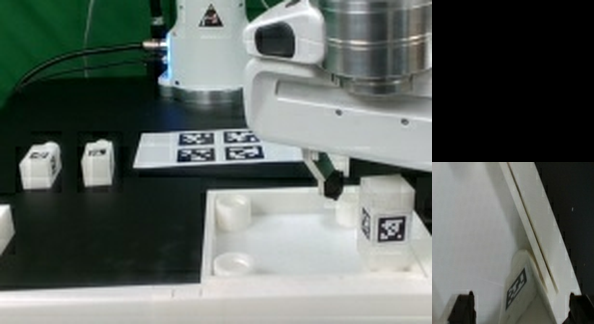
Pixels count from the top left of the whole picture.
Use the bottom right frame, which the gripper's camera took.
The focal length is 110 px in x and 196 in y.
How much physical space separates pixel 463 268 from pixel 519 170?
0.099 metres

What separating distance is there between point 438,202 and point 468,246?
1.89 inches

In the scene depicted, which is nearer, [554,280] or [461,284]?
[554,280]

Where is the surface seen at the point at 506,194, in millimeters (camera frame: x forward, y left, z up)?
(140, 10, 33)

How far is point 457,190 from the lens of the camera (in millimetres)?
141

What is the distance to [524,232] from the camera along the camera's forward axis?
0.144m

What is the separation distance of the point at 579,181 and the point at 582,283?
0.245 feet

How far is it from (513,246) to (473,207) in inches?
2.26

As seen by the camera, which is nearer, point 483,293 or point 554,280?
point 554,280

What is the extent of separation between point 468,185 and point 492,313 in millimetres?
97

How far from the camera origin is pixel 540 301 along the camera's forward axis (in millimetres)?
61

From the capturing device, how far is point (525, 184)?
0.115m

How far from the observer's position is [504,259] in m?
0.148

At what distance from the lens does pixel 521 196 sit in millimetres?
117

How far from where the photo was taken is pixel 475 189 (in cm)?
14.0

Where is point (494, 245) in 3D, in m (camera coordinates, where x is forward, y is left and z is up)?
(0.146, 0.025, -0.003)

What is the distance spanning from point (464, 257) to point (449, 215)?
0.111ft

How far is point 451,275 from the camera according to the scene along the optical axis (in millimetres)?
150

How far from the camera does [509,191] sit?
140 mm

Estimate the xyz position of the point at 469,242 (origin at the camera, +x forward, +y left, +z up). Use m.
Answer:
(0.146, 0.056, 0.000)

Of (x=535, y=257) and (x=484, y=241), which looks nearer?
(x=535, y=257)
